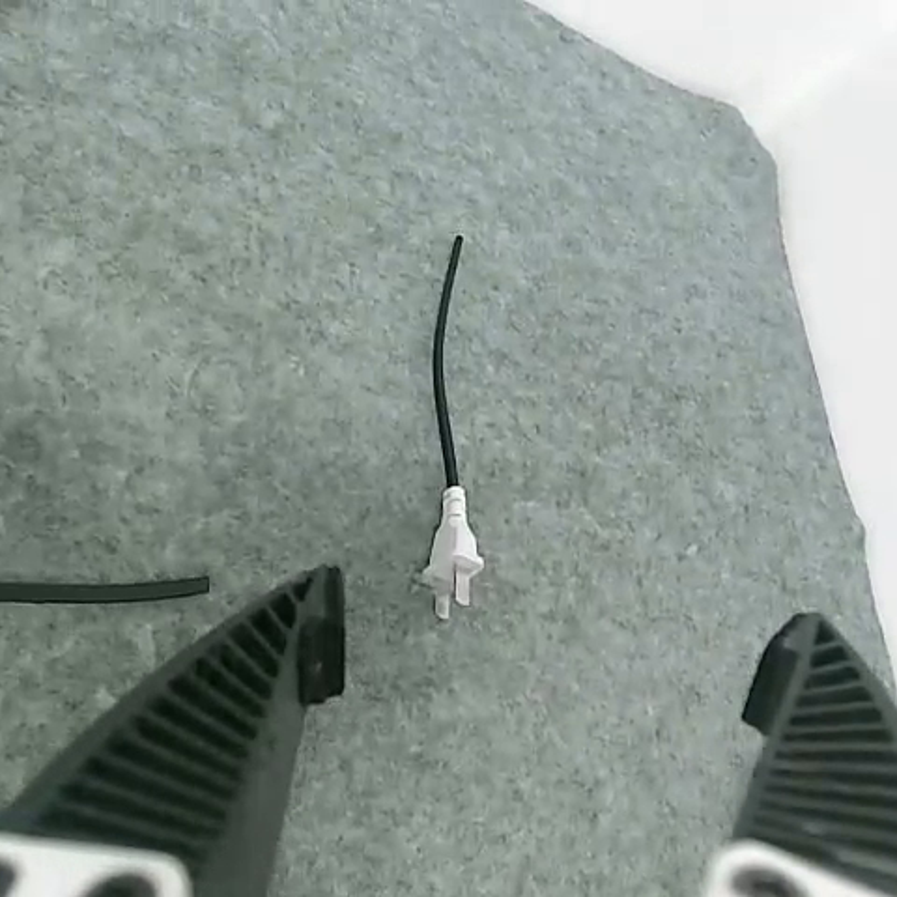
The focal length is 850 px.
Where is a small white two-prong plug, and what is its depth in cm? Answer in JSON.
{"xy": [455, 561], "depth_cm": 31.5}
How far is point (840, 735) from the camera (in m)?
0.095
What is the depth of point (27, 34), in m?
0.309
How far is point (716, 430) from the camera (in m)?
0.451
